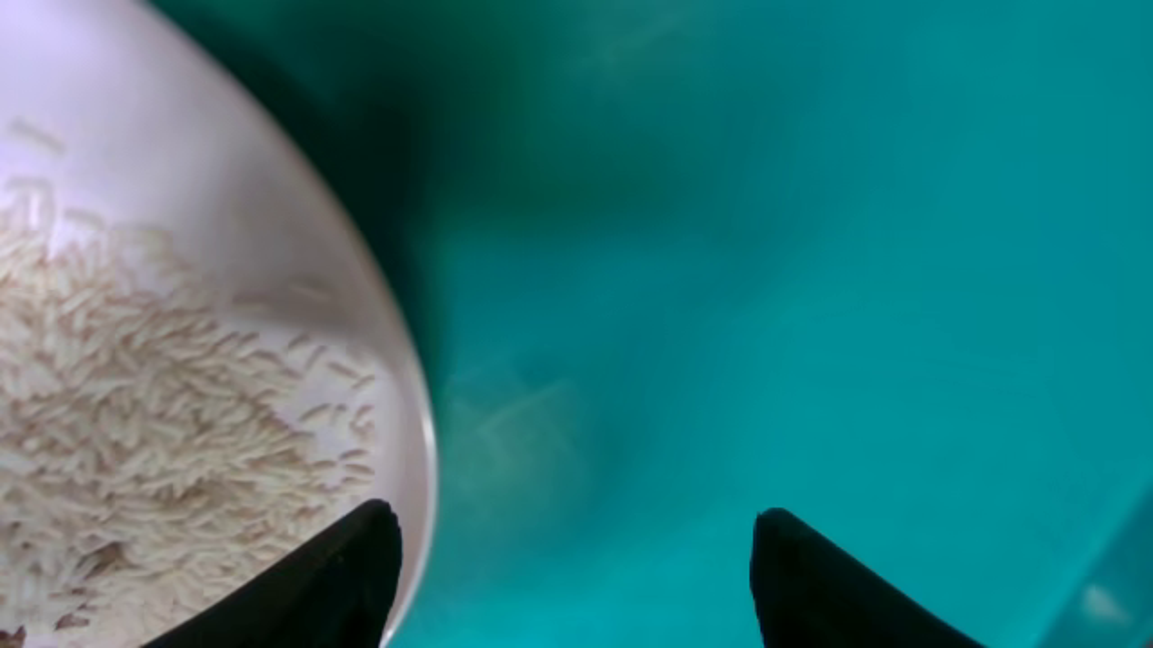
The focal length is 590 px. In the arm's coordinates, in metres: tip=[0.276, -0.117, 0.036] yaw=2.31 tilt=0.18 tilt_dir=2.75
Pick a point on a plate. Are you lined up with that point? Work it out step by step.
Plate: pixel (150, 159)
Spot straight below the gripper: (543, 405)
Gap right in the picture ≈ -0.067 m
Gap up in the picture ≈ 0.056 m
Picture right, in the arm's axes = (cos(yaw), sin(yaw)) = (cos(2.31), sin(2.31)) = (-0.674, 0.739)
Picture up, in the arm's axes = (-sin(yaw), cos(yaw)) = (-0.739, -0.674)
Move = gap right × picture right + gap up × picture up = -0.067 × (-0.674, 0.739) + 0.056 × (-0.739, -0.674) = (0.004, -0.087) m
Goal = tip + move = (0.276, -0.117) + (0.004, -0.087) = (0.280, -0.204) m
Length of the move = √(0.004² + (-0.087)²) = 0.087 m
Lined up (within 0.02 m)? 0.087 ≥ 0.02, so no
